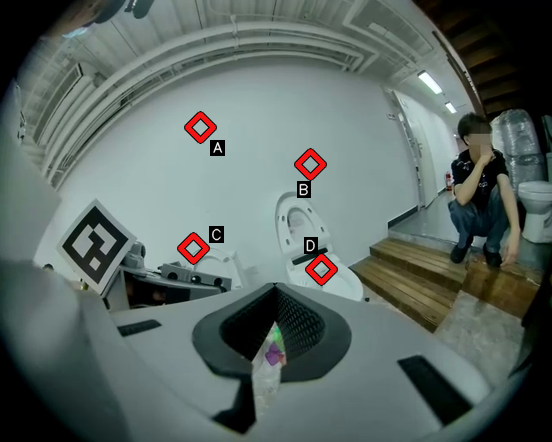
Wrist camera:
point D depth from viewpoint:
90.2cm
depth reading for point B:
112.5cm
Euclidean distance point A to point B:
106.3cm
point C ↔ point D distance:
106.4cm
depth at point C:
101.4cm
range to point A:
93.1cm
